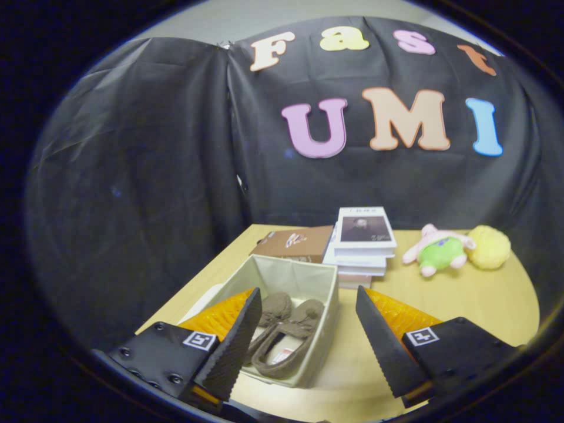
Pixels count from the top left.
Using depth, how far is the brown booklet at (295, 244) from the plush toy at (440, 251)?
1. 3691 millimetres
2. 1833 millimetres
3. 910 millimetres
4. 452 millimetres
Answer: 4
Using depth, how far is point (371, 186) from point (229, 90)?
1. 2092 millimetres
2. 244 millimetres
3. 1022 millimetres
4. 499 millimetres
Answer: 3
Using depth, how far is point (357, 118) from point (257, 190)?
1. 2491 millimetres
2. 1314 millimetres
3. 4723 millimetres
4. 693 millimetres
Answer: 4
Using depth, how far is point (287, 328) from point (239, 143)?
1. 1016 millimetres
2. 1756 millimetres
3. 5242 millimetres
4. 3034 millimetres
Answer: 1
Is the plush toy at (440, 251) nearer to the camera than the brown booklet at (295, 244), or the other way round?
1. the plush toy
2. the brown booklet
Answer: 1
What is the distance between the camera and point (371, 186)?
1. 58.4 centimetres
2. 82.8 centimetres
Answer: 2
